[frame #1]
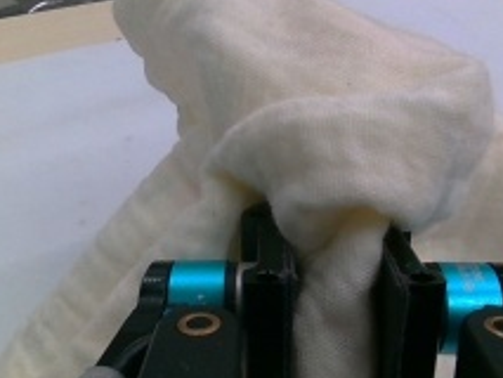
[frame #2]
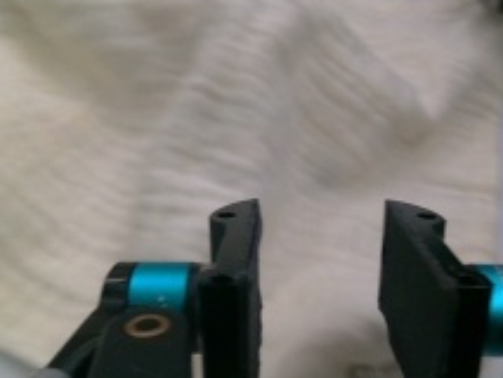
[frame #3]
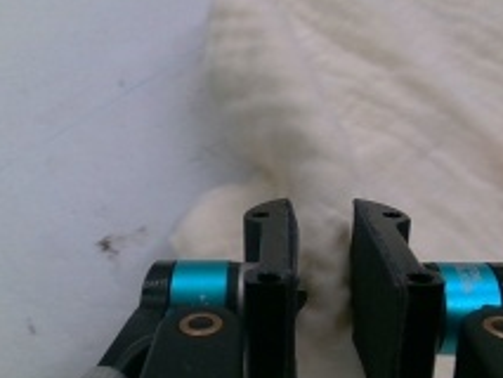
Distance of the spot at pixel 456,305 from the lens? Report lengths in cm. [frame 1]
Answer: 7.6cm
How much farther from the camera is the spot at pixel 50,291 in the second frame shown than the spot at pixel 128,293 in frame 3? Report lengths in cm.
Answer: 3.8cm
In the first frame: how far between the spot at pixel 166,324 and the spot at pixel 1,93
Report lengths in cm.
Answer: 27.9cm
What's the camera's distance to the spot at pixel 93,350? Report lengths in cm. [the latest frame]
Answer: 12.2cm
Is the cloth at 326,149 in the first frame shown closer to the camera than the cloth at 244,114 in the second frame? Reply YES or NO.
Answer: YES
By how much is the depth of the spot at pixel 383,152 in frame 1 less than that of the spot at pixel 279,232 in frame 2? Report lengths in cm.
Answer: 8.6cm
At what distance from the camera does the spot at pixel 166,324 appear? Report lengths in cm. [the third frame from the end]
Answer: 6.9cm
